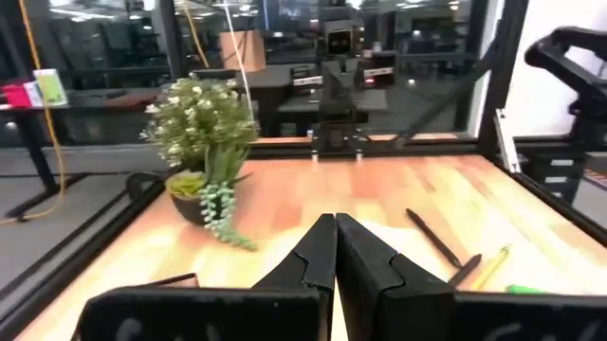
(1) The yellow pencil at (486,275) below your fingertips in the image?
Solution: yes
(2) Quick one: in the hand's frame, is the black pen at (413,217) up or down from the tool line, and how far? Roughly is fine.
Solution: down 0.18 meters
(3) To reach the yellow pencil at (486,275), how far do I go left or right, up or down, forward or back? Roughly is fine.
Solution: right 0.21 meters, down 0.19 meters, forward 0.22 meters
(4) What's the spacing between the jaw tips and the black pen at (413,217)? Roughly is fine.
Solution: about 0.43 meters
